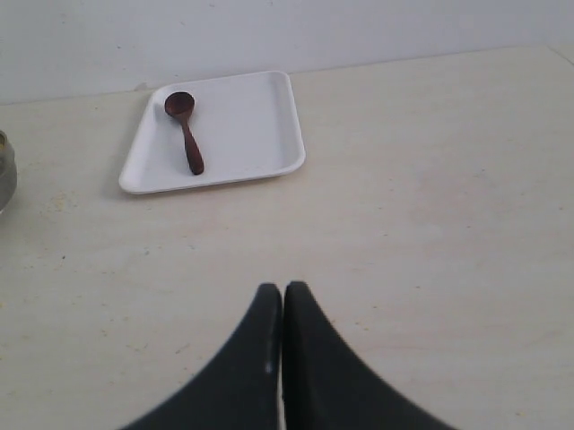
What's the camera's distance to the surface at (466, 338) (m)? 0.290
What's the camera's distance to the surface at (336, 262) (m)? 0.354
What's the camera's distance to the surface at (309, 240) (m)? 0.376
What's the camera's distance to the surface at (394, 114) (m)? 0.530
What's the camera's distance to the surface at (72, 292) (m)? 0.360
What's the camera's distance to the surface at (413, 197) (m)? 0.407
